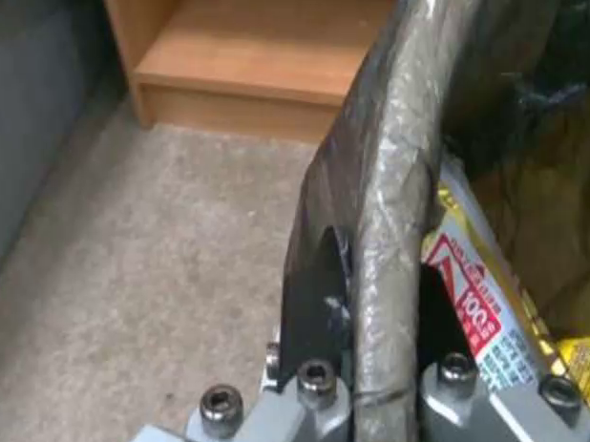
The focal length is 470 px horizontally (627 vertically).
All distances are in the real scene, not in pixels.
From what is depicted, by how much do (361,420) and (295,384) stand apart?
1.4 cm

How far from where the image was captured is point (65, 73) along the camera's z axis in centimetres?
59.7

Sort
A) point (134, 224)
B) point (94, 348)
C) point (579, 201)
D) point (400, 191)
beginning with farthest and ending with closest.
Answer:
point (134, 224) → point (94, 348) → point (579, 201) → point (400, 191)

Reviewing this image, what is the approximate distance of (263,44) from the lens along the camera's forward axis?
0.60 m

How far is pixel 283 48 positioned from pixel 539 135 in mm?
420

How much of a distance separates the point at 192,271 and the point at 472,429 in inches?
16.84

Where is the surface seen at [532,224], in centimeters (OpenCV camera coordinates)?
(12.2, 0.2, 23.5)

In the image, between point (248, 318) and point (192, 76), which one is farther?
point (192, 76)

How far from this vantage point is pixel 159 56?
59.2 centimetres

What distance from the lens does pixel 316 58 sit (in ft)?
1.88

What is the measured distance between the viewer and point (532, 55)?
6.98 inches

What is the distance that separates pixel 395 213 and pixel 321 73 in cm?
47.9

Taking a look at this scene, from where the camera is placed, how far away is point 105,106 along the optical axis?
2.146 feet

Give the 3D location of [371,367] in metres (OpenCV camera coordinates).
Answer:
(0.015, 0.022, 0.089)

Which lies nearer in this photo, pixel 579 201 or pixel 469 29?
pixel 469 29

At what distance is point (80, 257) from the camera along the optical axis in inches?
19.82

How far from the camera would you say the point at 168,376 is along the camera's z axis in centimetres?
42.0
